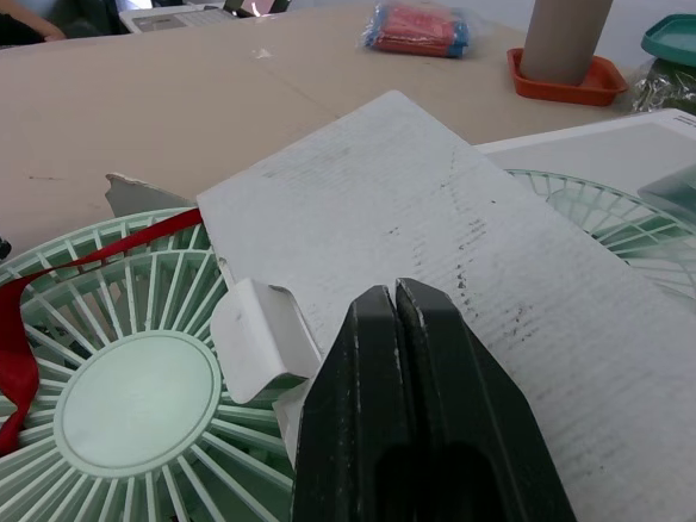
Camera distance of pixel 595,64? (Unit: inches) A rough figure will do.
19 in
I'm trying to tell which is farther from the camera, pixel 527,415 or pixel 203,380.
Pixel 203,380
Range to pixel 267,5? (Unit: inches) A rough figure will do.
37 in
